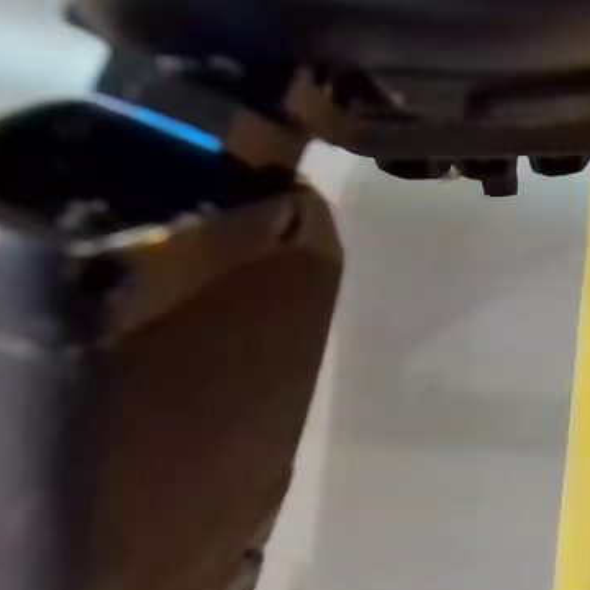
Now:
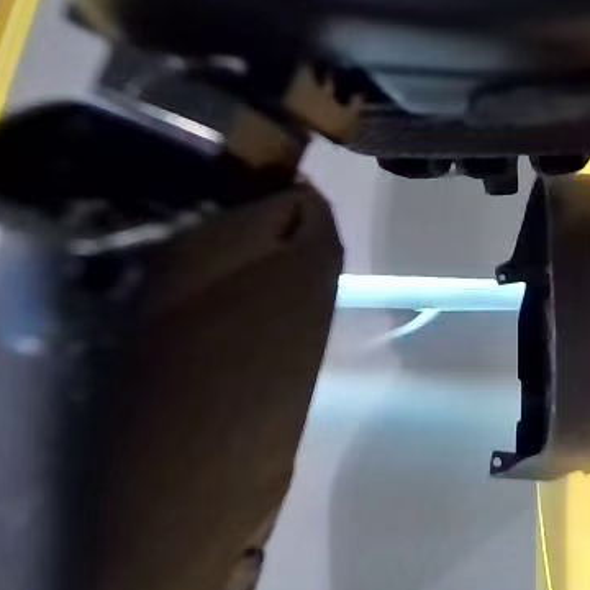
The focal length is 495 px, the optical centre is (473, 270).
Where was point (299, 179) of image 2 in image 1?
on the gripper
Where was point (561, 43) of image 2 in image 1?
on the gripper
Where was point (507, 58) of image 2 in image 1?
on the gripper
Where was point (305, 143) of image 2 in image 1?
on the gripper
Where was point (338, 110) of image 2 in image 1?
on the gripper
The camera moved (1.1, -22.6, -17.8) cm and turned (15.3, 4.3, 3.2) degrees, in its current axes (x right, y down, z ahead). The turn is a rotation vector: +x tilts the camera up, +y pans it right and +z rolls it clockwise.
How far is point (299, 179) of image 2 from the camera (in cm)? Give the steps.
Match in image 1: it moves with the camera, so can't triangulate
Depth ≈ 6.3 cm
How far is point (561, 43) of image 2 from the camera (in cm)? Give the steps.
Match in image 1: it moves with the camera, so can't triangulate
Depth ≈ 5.0 cm
